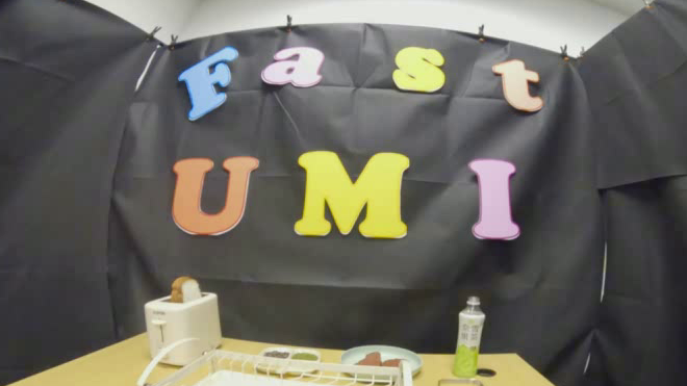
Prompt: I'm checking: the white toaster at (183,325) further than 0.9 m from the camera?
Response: no

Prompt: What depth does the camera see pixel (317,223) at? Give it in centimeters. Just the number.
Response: 105.8

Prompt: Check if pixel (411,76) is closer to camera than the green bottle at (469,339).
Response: no

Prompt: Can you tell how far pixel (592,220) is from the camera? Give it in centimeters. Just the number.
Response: 95.4

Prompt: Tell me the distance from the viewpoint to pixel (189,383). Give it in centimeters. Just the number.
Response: 50.4

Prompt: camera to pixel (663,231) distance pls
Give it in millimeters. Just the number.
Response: 630

